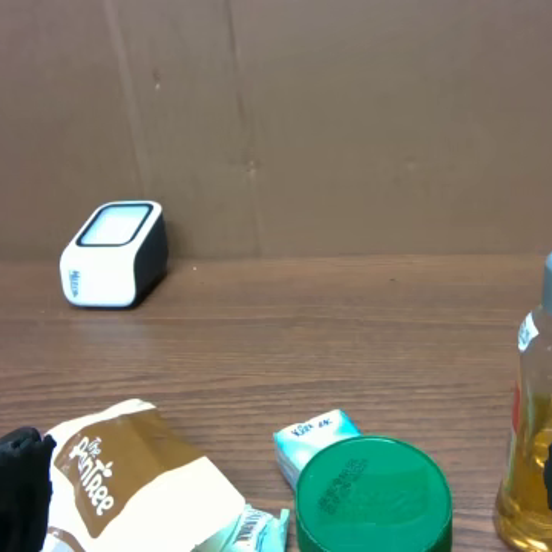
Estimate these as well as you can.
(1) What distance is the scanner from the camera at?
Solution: ~0.536m
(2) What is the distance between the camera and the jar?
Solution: ~0.208m
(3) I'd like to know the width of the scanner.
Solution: ~0.116m
